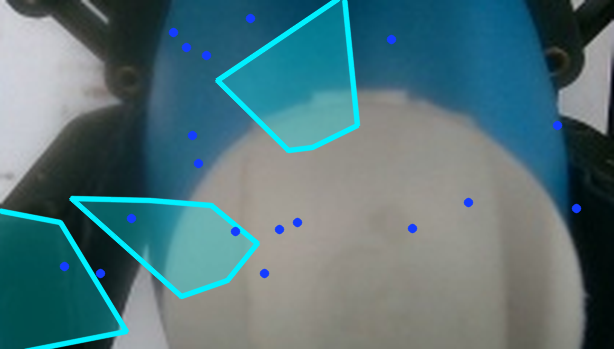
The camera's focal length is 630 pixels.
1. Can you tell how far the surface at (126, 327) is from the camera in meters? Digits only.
0.313
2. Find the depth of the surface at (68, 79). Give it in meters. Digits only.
0.311
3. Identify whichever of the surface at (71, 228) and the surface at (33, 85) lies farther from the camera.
surface at (33, 85)
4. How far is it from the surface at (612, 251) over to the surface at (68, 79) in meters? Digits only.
0.288
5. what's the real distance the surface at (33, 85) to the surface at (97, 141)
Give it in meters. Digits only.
0.256
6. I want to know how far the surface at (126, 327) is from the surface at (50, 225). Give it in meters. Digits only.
0.263
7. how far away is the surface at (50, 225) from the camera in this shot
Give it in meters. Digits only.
0.067
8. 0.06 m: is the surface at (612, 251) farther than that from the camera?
yes
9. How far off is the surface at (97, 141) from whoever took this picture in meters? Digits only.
0.086
